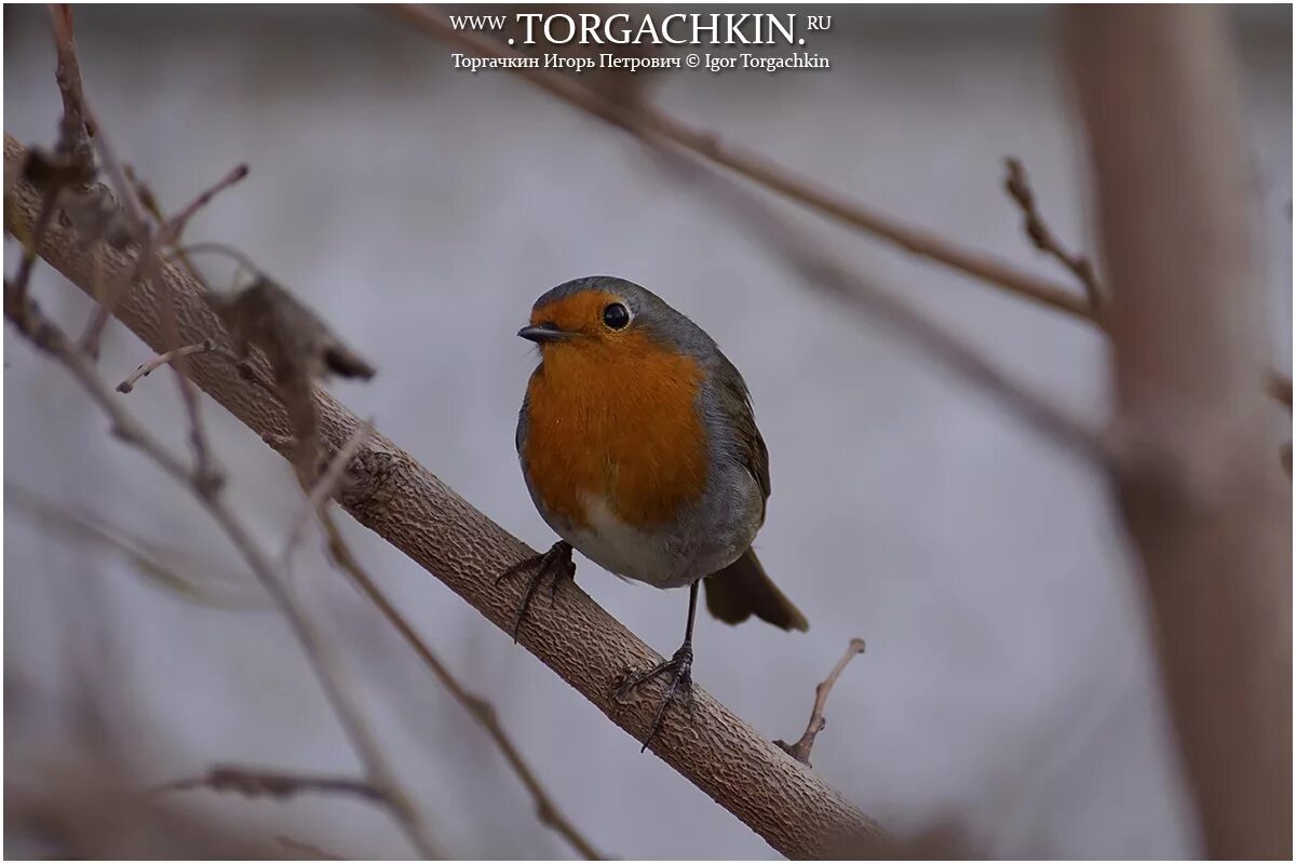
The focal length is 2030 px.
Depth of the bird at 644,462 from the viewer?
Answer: 44.6 centimetres
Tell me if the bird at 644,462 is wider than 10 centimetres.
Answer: nope
